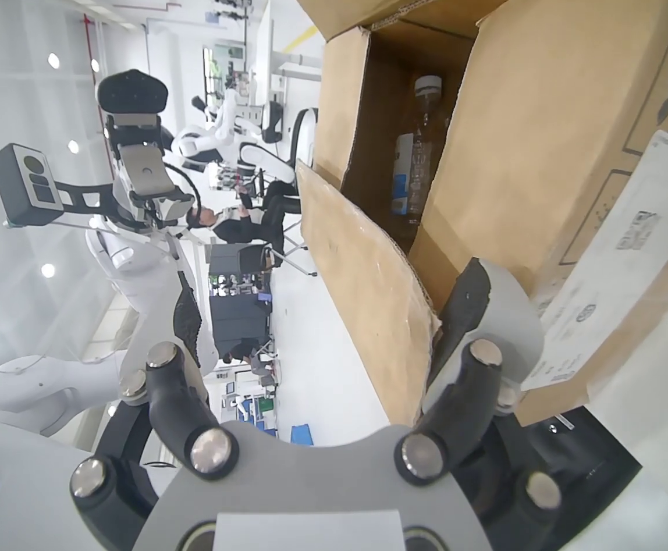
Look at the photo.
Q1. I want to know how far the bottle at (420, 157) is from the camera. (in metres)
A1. Approx. 0.309 metres

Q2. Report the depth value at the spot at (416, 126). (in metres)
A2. Approx. 0.306 metres

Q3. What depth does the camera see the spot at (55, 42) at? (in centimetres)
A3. Approx. 411.1 centimetres

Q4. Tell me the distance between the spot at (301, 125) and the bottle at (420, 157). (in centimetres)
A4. Approx. 203.5 centimetres

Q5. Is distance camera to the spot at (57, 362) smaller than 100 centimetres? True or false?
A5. True

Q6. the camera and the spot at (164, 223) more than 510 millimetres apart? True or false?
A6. False

